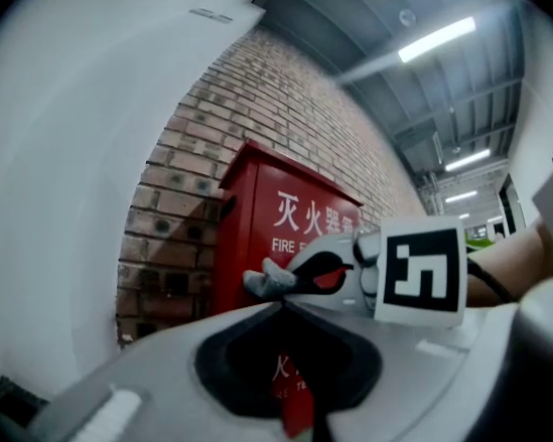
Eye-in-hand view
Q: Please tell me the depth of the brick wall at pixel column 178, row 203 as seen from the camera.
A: 32.9 centimeters
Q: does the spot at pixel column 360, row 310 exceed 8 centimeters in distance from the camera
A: yep
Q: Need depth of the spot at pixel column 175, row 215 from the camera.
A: 32.0 centimeters
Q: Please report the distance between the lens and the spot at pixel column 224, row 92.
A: 47.6 centimeters
